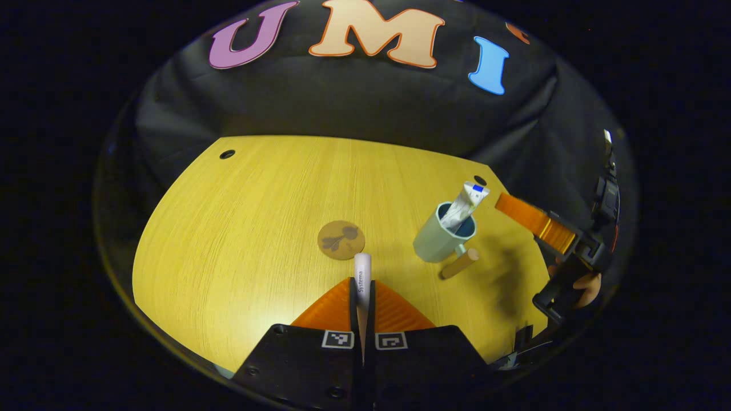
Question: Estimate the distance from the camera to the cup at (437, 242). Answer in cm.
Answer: About 27.2 cm.

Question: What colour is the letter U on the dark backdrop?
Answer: Pinkish purple

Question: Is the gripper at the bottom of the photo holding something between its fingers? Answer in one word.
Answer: Yes

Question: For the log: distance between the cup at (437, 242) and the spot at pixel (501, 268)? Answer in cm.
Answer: About 23.5 cm.

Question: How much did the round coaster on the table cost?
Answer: I can't tell the coaster's price from a photo.

